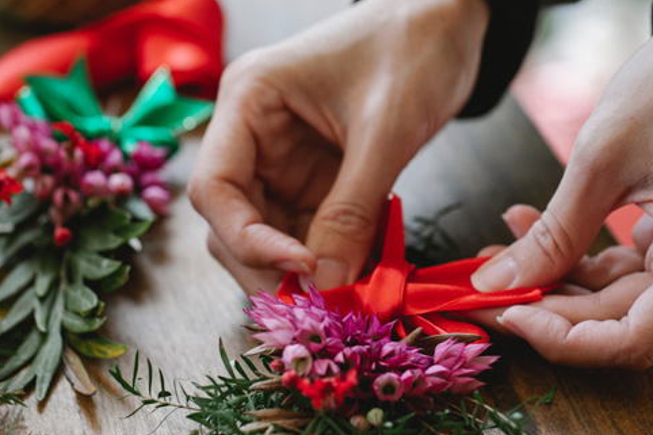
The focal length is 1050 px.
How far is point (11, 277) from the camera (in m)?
0.43
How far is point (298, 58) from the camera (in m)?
0.46
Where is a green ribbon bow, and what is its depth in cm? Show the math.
Position in the image: (126, 129)
Edges: (16, 96), (206, 119)
Span in the image = √((206 - 16)² + (119 - 96)²) = 191 px
True span ≈ 9.4 cm
Depth = focal length × true span / span in the image = 1050 × 9.4 / 191 = 51.7 cm
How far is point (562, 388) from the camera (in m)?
0.38
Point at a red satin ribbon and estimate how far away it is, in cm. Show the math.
Position in the image: (415, 289)
Edges: (285, 278), (539, 300)
Span in the image = √((539 - 285)² + (300 - 278)²) = 255 px
True span ≈ 9.6 cm
Depth = focal length × true span / span in the image = 1050 × 9.6 / 255 = 39.5 cm
